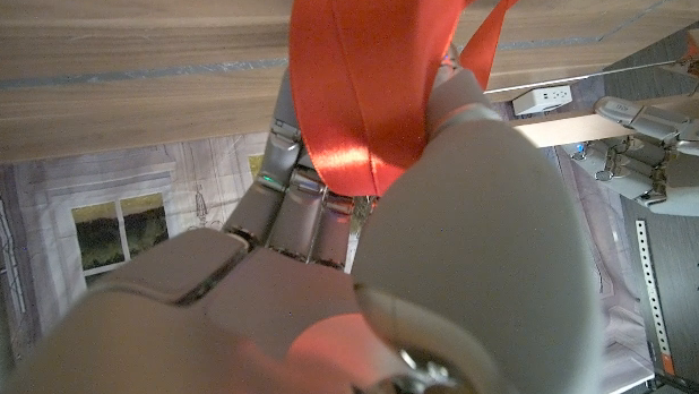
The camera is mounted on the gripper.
What's the depth to the spot at (638, 327)? (Unit: metres) Round it.
I'd say 0.73 m.
What's the range from the camera to the spot at (249, 136)? (Unit: metres) Round it.
Depth: 0.59 m.
How far are the spot at (113, 92) and the spot at (244, 7) from each other? (Unit: metres) Round it.
~0.24 m
I want to know how far the spot at (190, 219) is from the camera. (Unit: metres) Round it.
0.55 m.
I want to know how far the spot at (244, 7) is from the camera. (Unit: metres) Round it.
Around 0.27 m.
Estimate the true distance between the spot at (117, 180) and the spot at (190, 219). (Unit: metres) Round it.
approx 0.16 m
distance camera the spot at (113, 92)
(Unit: metres) Round it.
0.36 m or so.
Calculate the distance from the spot at (249, 136) to the spot at (638, 327). (Unit: metres) Round it.
The distance is about 1.20 m.
